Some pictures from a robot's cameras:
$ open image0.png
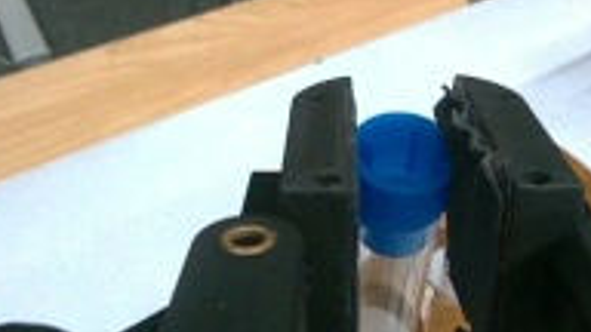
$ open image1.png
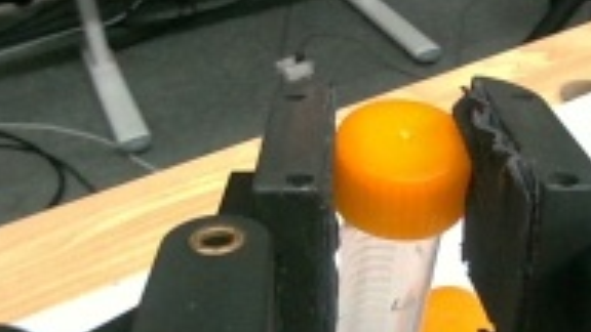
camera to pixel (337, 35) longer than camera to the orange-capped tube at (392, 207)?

Yes

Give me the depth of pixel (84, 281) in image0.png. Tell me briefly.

Approximately 25.1 cm.

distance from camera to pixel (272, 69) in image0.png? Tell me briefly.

That's 36.9 cm.

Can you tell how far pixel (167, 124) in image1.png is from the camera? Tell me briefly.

The depth is 152.8 cm.

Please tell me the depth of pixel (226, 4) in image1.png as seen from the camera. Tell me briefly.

It's roughly 199.0 cm from the lens.

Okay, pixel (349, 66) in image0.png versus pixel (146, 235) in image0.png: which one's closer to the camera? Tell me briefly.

Going with pixel (146, 235) in image0.png.

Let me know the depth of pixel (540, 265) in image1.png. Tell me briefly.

Estimated at 7.4 cm.

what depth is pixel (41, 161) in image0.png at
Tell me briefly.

I'd say 32.2 cm.

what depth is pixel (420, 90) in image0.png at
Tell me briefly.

Its depth is about 32.4 cm.

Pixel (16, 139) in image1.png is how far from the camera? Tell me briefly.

Looks like 152.0 cm.

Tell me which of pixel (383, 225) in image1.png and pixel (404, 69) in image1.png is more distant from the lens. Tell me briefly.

Looks like pixel (404, 69) in image1.png.

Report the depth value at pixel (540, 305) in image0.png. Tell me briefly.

Looks like 7.7 cm.

